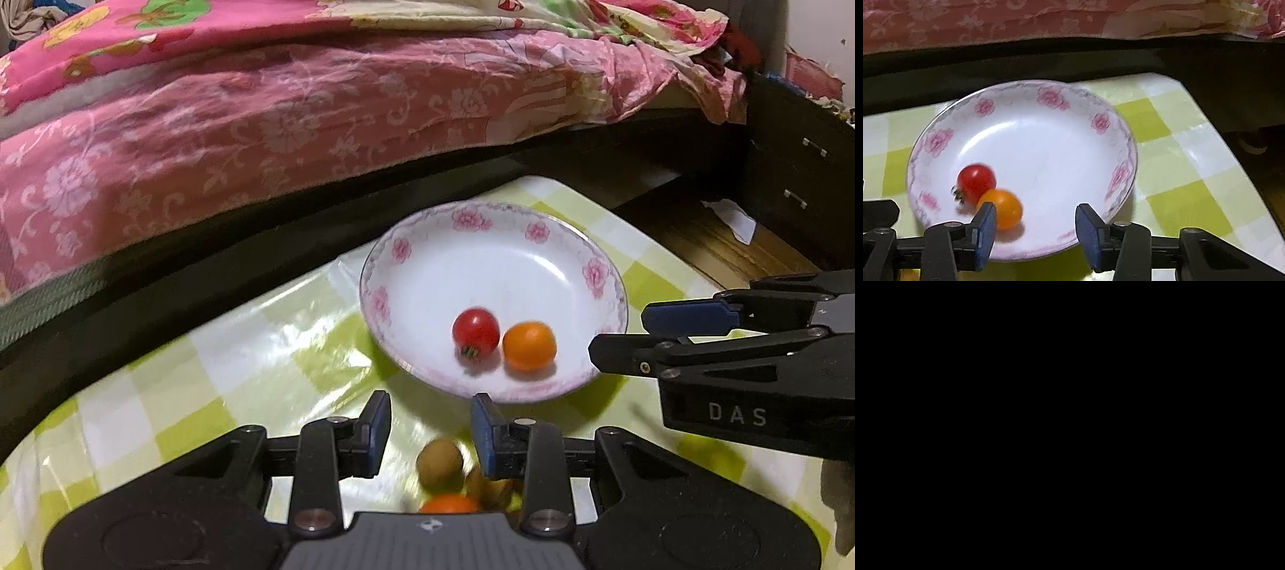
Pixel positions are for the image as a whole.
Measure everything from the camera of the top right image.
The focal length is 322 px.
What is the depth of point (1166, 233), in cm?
21.7
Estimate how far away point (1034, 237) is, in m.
0.216
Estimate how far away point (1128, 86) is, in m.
0.338
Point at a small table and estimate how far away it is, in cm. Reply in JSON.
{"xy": [1186, 170], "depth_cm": 25.5}
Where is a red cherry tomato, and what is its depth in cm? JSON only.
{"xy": [976, 182], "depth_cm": 23.2}
